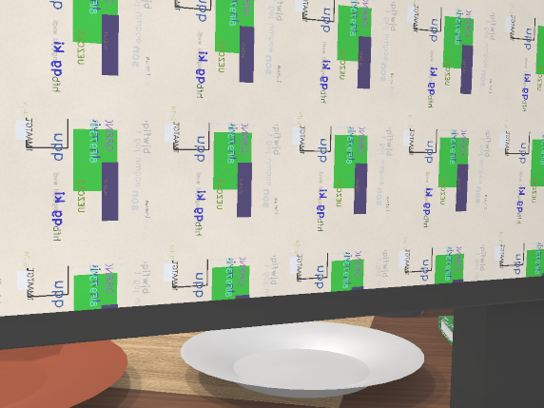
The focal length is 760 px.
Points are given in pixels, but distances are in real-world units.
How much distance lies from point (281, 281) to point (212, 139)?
0.205ft

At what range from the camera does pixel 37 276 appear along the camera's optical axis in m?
0.262

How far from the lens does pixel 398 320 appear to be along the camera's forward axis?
0.707 meters

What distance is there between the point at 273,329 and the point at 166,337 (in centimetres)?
9.2

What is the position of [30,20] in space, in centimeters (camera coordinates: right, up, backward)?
(-8.0, 6.1, -25.3)

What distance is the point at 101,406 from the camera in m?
0.474

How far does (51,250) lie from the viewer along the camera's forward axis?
263 millimetres

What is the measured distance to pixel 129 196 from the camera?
27.2 centimetres

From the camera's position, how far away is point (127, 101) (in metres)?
0.269

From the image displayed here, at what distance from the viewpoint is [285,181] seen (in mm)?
296

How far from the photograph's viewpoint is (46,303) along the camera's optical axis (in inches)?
10.38

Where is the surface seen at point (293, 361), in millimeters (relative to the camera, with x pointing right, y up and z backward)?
(16, -116, -559)
